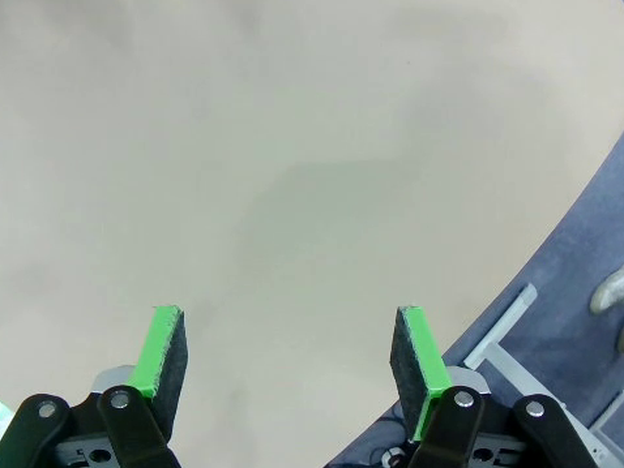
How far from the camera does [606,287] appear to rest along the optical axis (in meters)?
1.496

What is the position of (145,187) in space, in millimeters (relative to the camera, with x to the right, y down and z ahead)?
(-103, -29, 279)

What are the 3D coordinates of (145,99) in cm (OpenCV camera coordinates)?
(-10.0, -8.1, 26.4)

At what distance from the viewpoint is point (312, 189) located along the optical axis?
30.4 cm

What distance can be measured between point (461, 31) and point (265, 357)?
27.0 cm

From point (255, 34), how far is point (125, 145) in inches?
4.11

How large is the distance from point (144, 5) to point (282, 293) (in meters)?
0.208

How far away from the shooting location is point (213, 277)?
306 millimetres

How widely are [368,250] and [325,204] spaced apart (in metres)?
0.047

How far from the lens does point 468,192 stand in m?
0.331

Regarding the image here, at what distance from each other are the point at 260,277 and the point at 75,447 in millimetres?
229

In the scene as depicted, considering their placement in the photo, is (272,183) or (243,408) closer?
(272,183)

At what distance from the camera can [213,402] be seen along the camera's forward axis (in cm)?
33.3

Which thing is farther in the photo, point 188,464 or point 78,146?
point 188,464

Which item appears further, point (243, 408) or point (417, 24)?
point (243, 408)

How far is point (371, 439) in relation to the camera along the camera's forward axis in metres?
1.549

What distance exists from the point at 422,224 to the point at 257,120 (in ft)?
0.448

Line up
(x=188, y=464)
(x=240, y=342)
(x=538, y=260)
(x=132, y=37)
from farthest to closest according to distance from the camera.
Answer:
(x=538, y=260) > (x=188, y=464) > (x=240, y=342) > (x=132, y=37)

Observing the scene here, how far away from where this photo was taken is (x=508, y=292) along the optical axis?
1.411m

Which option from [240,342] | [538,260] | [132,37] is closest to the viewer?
[132,37]

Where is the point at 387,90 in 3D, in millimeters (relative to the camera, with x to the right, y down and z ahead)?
(50, -94, 297)

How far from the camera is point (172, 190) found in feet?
0.932

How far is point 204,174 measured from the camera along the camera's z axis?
286 mm
